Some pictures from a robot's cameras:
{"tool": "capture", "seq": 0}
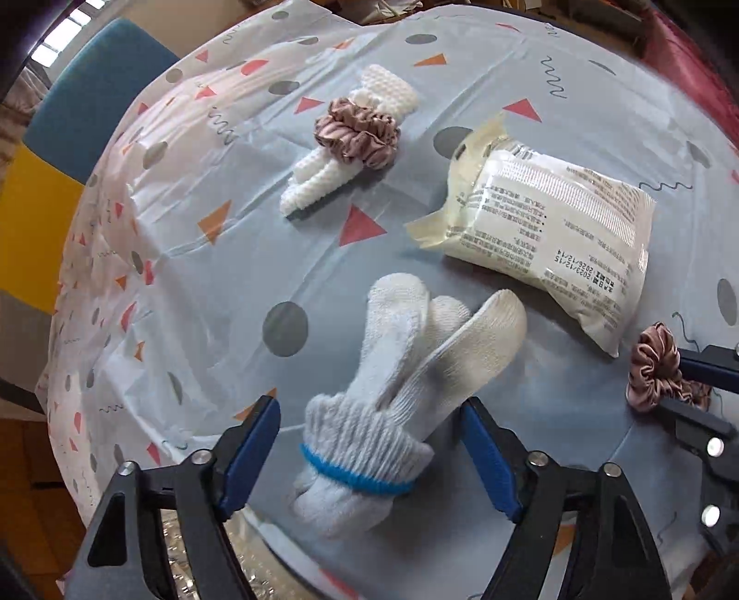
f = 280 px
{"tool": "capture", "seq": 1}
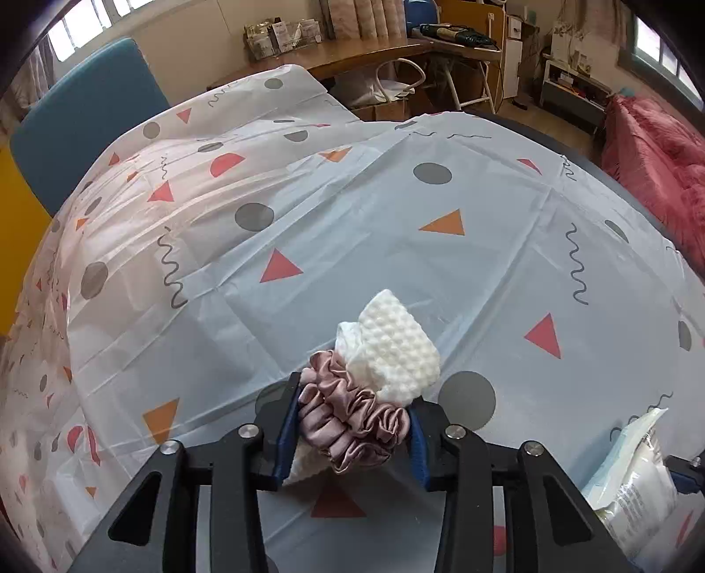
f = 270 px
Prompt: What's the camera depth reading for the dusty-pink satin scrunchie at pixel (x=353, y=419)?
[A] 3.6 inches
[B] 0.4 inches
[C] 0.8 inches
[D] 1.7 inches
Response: A

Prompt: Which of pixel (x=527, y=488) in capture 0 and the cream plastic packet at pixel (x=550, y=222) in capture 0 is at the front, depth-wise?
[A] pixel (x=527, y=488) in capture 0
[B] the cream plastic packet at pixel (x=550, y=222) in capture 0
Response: A

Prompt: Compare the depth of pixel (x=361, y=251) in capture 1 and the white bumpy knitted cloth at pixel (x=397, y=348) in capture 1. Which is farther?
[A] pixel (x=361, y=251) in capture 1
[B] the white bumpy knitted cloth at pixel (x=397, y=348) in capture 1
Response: A

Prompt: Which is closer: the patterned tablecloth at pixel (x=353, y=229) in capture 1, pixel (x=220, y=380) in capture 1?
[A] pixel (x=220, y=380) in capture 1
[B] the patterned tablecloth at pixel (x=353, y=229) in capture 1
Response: A

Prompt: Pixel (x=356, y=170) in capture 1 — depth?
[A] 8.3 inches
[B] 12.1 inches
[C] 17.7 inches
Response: A

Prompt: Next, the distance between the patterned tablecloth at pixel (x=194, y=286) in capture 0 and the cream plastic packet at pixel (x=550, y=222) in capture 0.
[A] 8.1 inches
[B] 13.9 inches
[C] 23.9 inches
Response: A

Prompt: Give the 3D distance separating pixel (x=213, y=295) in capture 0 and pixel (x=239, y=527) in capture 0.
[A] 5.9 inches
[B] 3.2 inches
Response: A

